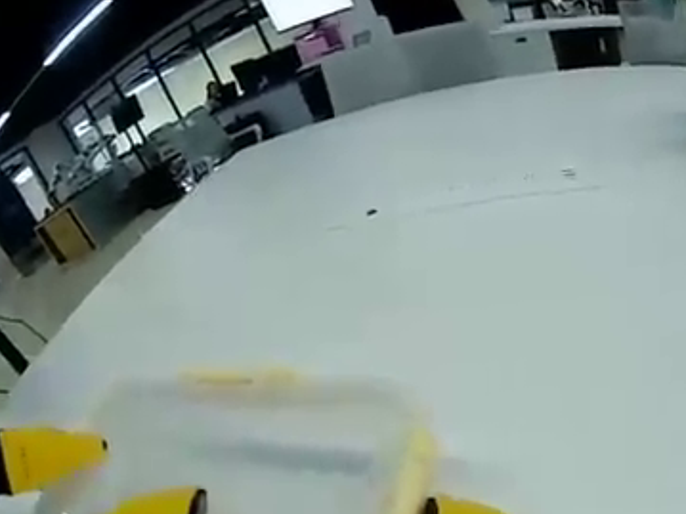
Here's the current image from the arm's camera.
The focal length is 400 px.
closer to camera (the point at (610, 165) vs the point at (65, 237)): the point at (610, 165)
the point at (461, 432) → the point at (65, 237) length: 545.6 cm
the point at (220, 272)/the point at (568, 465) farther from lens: the point at (220, 272)
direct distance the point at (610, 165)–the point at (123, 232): 500.4 cm
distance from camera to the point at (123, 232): 439.2 cm
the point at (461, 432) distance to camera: 18.4 cm
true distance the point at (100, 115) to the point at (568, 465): 679.9 cm
